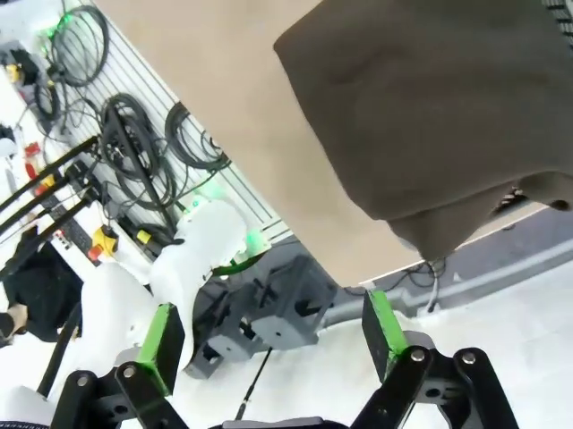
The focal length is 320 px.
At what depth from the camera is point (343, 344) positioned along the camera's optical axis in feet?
5.971

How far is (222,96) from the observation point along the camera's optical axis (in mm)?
464

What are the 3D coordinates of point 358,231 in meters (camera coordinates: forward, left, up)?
(0.519, -0.116, -0.014)

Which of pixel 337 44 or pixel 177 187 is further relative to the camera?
pixel 177 187

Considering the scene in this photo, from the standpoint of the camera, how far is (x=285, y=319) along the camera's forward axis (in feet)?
5.193

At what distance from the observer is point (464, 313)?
146.9 centimetres

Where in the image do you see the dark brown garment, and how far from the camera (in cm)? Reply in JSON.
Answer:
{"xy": [431, 108], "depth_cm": 17.2}

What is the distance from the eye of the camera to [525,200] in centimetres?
26.7

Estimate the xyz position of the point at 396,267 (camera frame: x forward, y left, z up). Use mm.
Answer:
(531, -186, -76)

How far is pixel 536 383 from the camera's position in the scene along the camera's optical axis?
893 millimetres

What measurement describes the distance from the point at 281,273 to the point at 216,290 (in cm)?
69.4

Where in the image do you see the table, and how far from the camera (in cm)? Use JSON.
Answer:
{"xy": [197, 44], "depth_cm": 42.4}

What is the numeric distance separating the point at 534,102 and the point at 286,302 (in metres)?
1.601

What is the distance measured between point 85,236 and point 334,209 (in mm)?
943

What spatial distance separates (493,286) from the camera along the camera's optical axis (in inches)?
55.66

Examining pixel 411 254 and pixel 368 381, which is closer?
pixel 411 254

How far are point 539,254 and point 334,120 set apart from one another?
1588 millimetres

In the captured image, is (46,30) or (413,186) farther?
(46,30)

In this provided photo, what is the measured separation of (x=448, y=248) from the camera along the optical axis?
0.198 m
